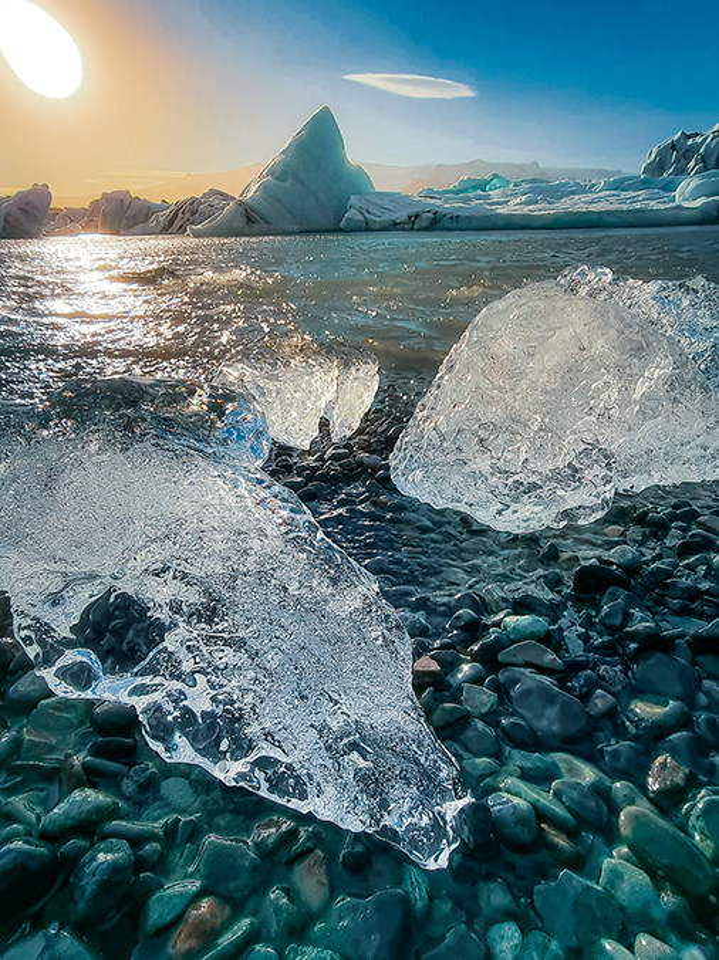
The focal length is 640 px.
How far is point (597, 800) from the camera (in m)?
0.475
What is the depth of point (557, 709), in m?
0.547
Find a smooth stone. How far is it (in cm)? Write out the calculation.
Position in the image: (667, 851)
Opposite edges: (621, 813), (712, 889)
Size in pixels = √((712 - 621)² + (889 - 813)²) = 119 px
Physical size ≈ 8.1 cm
Depth = focal length × physical size / size in pixels = 640 × 8.1 / 119 = 43.6 cm
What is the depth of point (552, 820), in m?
0.462
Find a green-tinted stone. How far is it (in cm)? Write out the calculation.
Position in the image: (80, 813)
Opposite edges: (40, 828), (117, 800)
Size in pixels = √((117 - 40)² + (828 - 800)²) = 82 px
Physical size ≈ 5.9 cm
Depth = focal length × physical size / size in pixels = 640 × 5.9 / 82 = 46.0 cm
